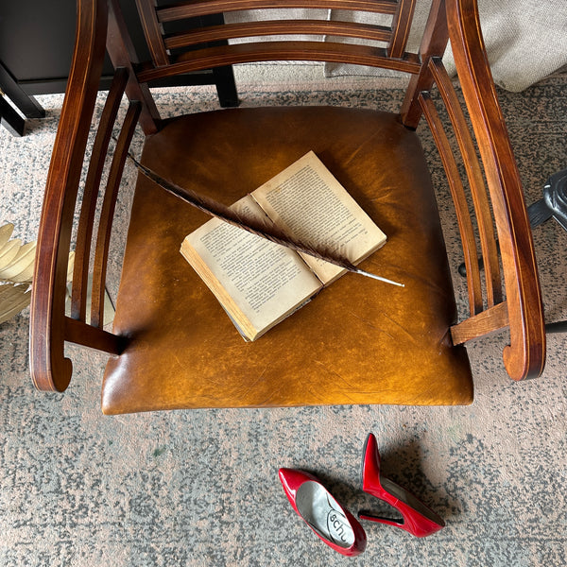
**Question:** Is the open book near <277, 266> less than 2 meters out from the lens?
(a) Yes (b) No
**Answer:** a

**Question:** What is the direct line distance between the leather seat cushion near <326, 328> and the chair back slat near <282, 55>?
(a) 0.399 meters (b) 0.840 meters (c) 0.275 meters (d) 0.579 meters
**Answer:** a

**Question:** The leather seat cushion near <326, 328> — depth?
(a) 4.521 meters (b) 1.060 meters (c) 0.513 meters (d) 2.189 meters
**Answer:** b

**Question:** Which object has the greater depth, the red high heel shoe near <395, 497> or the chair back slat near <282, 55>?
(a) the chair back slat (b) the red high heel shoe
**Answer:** b

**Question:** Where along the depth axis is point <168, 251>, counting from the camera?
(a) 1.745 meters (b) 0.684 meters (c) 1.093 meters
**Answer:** c

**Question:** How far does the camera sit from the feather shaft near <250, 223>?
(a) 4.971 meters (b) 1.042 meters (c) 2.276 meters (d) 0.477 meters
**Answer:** b

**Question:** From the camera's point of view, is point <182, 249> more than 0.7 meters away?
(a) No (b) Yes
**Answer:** b

